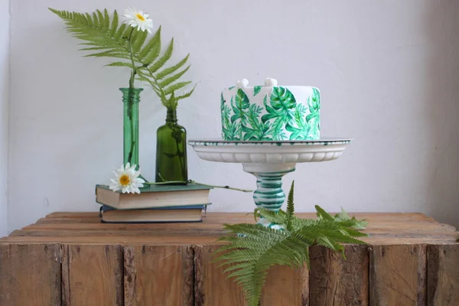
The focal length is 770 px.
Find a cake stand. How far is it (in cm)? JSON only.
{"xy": [269, 162], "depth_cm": 131.5}
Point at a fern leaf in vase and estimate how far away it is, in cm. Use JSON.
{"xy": [128, 47], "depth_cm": 160.0}
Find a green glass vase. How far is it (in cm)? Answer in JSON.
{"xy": [131, 125], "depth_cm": 159.0}
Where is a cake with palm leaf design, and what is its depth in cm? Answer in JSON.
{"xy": [270, 112], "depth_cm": 134.9}
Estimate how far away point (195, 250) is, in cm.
131.5
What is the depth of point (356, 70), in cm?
169.0
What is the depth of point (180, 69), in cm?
167.0
